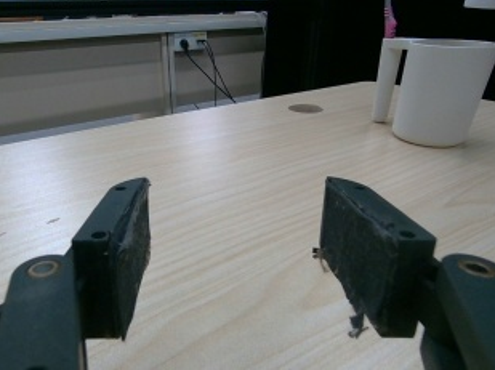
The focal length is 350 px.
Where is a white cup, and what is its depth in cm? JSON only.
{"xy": [449, 64], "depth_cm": 31.4}
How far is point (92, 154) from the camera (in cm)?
35.6
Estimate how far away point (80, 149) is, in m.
0.369
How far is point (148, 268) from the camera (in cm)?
19.9
